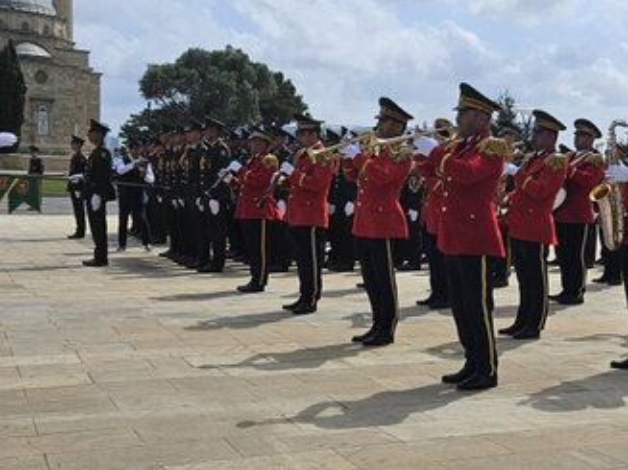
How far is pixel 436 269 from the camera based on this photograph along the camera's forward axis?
34.5ft

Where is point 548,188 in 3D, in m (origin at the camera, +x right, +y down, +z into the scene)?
(1.83, -0.36, 8.00)

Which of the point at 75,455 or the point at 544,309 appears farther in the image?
the point at 544,309

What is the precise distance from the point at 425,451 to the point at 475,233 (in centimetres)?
215

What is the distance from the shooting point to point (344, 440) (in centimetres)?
517

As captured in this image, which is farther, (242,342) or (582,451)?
(242,342)

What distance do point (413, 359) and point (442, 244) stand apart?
3.33 feet

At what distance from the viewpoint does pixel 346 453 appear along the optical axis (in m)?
4.93

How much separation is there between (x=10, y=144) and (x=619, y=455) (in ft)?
15.7

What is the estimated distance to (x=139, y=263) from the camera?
602 inches

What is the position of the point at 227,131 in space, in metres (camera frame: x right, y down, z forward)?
(-1.33, -1.63, 16.71)

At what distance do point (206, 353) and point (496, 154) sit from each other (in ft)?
8.60

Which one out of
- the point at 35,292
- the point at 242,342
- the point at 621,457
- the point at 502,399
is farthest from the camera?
the point at 35,292

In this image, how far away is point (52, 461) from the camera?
487 cm

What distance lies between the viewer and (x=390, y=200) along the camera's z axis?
8472mm

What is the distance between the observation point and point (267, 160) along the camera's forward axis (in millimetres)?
11713

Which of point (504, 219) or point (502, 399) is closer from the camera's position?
point (502, 399)

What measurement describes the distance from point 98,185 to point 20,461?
10.7 meters

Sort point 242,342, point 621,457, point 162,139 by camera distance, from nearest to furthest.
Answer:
point 621,457, point 242,342, point 162,139

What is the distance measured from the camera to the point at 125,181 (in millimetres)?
17365

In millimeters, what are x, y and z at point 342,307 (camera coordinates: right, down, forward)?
(293, 724, 10337)

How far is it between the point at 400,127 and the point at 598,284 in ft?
18.5

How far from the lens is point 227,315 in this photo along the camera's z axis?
383 inches
